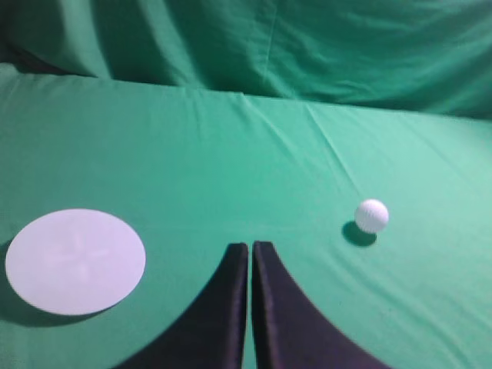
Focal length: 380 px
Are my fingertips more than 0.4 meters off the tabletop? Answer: no
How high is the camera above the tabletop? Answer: 0.306 meters
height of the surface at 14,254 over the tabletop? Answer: 0.015 meters
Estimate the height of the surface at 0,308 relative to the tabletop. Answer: 0.000 meters
